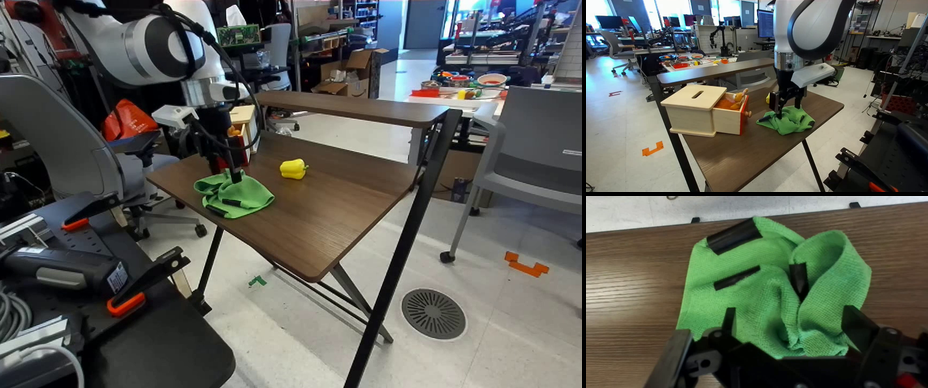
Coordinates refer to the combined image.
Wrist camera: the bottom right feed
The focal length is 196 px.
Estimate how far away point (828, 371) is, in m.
0.086
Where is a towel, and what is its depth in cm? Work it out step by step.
Position in the image: (746, 259)
Opposite edges: (687, 270), (862, 305)
Apparent span = √((862 - 687)² + (305 - 270)²) = 178 px
True span ≈ 18.3 cm
Distance = focal length × true span / apparent span = 196 × 18.3 / 178 = 20.2 cm
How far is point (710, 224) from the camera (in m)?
0.208
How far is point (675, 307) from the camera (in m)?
0.241
